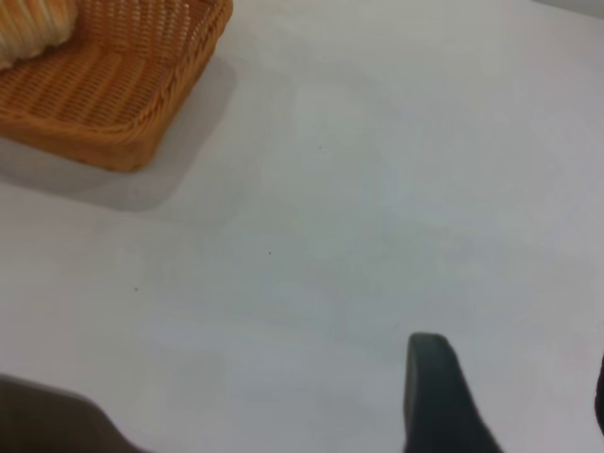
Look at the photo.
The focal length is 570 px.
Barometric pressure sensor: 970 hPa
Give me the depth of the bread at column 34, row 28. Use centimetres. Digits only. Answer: 50.6
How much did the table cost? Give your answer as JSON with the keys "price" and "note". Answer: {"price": null, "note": "The photo can't show what the table cost, so I can't tell"}
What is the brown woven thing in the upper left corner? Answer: A wicker basket.
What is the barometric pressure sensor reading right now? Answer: The barometric pressure sensor reads 970 hPa.
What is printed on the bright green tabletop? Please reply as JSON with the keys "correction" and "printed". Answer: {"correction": "The tabletop is white or pale grey, not bright green", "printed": "no print is visible on it"}
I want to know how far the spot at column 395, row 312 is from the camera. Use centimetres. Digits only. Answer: 46.1
